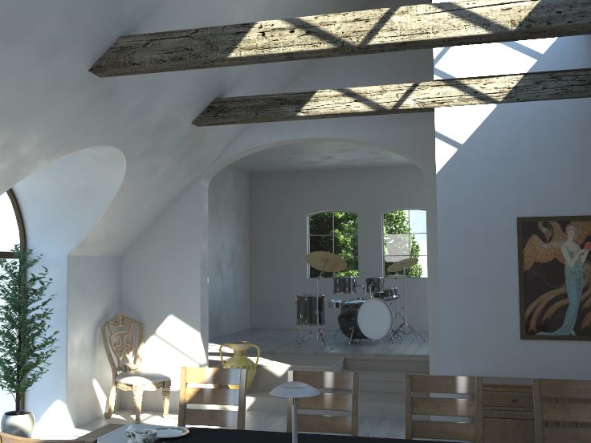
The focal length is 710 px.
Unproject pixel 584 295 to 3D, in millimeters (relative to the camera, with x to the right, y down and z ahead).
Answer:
(2414, 622, 6058)

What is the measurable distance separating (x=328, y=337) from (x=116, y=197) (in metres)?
5.52

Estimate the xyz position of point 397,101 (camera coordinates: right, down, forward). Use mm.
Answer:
(926, -1097, 6548)

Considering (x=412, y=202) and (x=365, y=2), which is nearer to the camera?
(x=365, y=2)

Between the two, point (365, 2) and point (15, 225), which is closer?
point (15, 225)

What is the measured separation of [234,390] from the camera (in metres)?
4.68

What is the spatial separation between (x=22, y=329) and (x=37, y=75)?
2.84 m

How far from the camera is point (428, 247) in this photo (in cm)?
764

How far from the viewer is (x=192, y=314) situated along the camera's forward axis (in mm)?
8219

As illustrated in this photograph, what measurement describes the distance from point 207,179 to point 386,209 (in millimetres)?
5253

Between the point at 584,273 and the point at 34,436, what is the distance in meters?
5.39

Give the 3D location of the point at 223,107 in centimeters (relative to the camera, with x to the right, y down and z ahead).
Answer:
(-70, -111, 694)

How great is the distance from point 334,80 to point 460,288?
2.92 metres

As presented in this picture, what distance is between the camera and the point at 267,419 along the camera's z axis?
7807 millimetres

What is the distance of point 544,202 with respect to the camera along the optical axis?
6178mm

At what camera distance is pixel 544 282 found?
614 cm

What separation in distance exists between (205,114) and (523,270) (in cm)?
329

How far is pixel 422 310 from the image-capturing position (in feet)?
41.6

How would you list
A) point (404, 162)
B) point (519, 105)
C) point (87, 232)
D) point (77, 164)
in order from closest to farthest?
point (519, 105) → point (77, 164) → point (87, 232) → point (404, 162)

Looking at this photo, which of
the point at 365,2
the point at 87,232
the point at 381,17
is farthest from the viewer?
the point at 365,2

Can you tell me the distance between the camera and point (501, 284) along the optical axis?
20.4ft

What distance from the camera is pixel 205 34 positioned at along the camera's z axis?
4.89 meters

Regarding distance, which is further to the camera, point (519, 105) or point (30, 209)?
point (30, 209)
